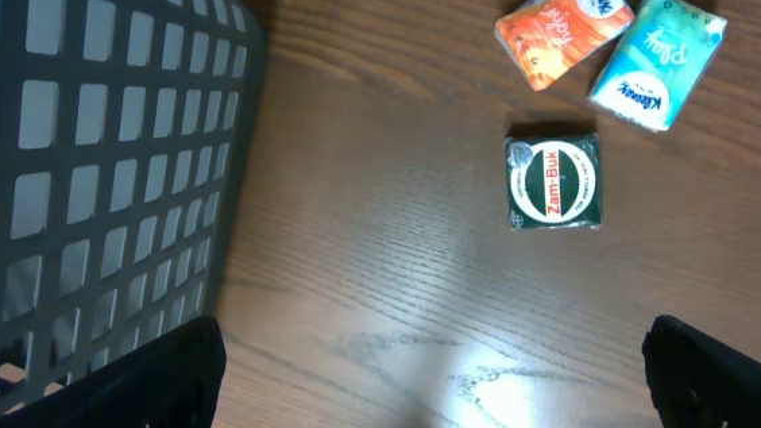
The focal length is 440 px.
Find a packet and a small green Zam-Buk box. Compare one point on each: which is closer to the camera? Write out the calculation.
Packet: pixel (673, 37), depth ≈ 26.3 cm
Small green Zam-Buk box: pixel (553, 165), depth ≈ 29.2 cm
Compare the depths: 26.3 < 29.2
Closer to the camera: packet
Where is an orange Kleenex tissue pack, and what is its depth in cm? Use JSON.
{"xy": [578, 12], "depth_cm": 27.0}
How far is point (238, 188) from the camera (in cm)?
35.6
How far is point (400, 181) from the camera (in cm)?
33.9
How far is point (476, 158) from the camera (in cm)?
32.6
